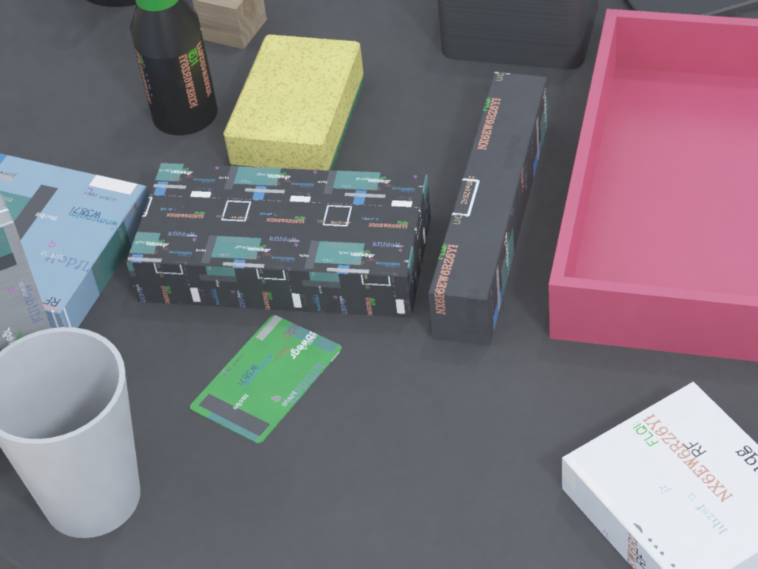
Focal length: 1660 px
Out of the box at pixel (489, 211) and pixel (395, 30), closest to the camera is the box at pixel (489, 211).
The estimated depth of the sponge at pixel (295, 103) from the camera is 44.0 inches.
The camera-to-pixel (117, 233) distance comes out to 41.9 inches.
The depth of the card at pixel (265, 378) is 39.4 inches.
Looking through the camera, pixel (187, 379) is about 39.6 inches away.
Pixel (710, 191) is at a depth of 42.2 inches.
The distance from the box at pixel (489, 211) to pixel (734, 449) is 8.7 inches.
